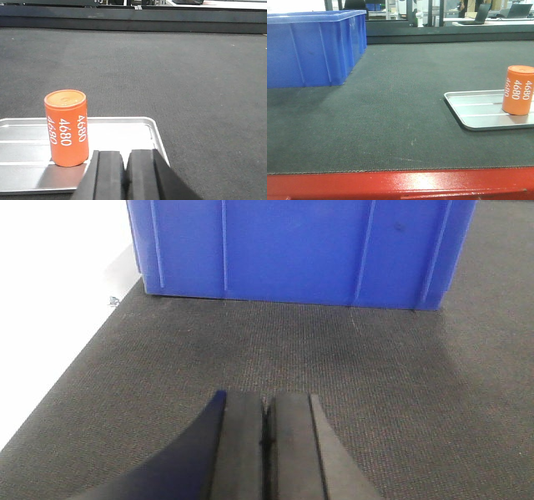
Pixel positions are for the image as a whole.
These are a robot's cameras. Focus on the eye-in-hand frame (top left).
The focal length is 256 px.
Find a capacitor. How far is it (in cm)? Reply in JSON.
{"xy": [66, 128], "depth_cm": 28.0}
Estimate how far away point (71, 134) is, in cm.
28.5
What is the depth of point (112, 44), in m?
0.80
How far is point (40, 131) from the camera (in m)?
0.37
